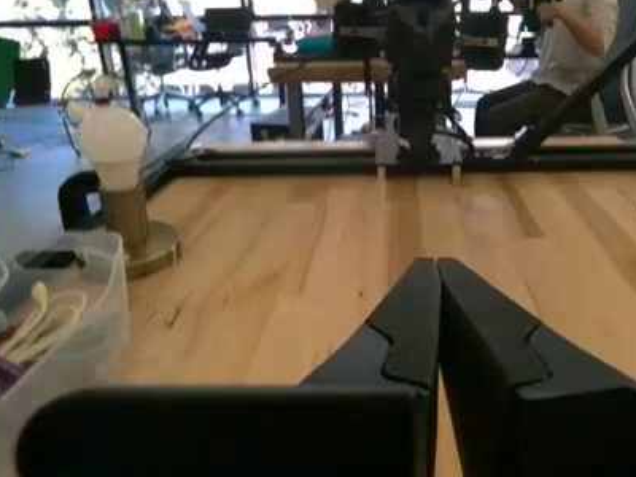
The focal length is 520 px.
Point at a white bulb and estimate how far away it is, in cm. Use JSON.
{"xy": [110, 132], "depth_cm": 46.1}
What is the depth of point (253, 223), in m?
0.60
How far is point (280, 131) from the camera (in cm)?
252.7
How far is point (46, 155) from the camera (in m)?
3.92
